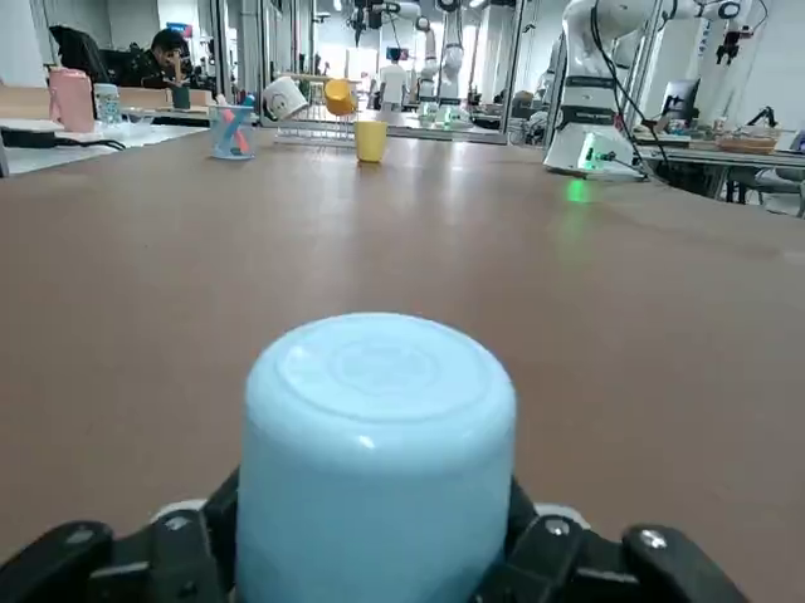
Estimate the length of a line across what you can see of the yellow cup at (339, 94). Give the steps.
Real size ≈ 9.2 cm
Endpoints: (339, 79), (339, 114)
Apparent size = 114 - 79 = 35 px
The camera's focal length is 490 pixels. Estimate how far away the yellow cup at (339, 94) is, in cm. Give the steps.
Distance = focal length * real size / apparent size = 490 * 9.2 / 35 = 128.8 cm
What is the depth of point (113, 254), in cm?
39.9
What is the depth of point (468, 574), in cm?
9.1
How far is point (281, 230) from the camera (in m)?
0.500
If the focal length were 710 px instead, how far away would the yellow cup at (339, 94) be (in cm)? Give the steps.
Distance = focal length * real size / apparent size = 710 * 9.2 / 35 = 186.6 cm
